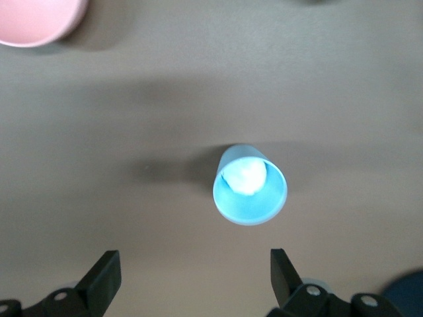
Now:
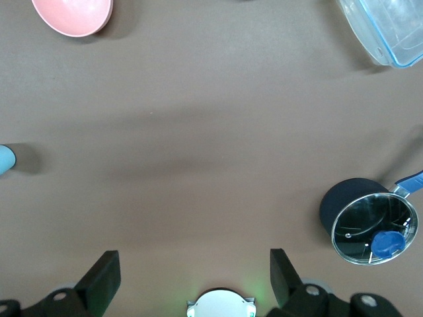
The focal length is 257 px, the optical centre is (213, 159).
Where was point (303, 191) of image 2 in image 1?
[353, 281]
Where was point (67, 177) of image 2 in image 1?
[13, 248]
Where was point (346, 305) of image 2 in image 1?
on the gripper
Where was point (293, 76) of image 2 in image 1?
[368, 130]
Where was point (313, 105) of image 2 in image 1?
[390, 172]
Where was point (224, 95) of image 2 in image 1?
[259, 150]
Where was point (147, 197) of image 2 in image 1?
[133, 279]
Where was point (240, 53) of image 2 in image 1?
[293, 90]
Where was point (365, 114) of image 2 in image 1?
out of view
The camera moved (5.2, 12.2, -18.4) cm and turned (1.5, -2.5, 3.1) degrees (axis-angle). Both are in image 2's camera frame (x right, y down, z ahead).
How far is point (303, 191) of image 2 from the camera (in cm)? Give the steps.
Same point in image 1: (353, 281)
Lens distortion: small
Without the rotation = (353, 281) rotated by (-1.5, 2.5, -3.1) degrees = (377, 284)
Parallax in y = 284 - 191 = 93 px
Pixels from centre = 284 - 159 = 125 px
Depth = (focal length * move down - pixels from centre * move ahead) / parallax = (257 * 12.2 - 125 * (-18.4)) / 93 = (3135.4 - (-2300)) / 93 = 5435.4 / 93 = 58.4 cm
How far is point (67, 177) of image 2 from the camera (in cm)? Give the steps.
Same point in image 1: (13, 248)
Lens distortion: small
Without the rotation = (13, 248) rotated by (-1.5, 2.5, -3.1) degrees = (34, 263)
Parallax in y = 263 - 177 = 86 px
Pixels from centre = 263 - 159 = 104 px
Depth = (focal length * move down - pixels from centre * move ahead) / parallax = (257 * 12.2 - 104 * (-18.4)) / 86 = (3135.4 - (-1913.6)) / 86 = 5049 / 86 = 58.7 cm
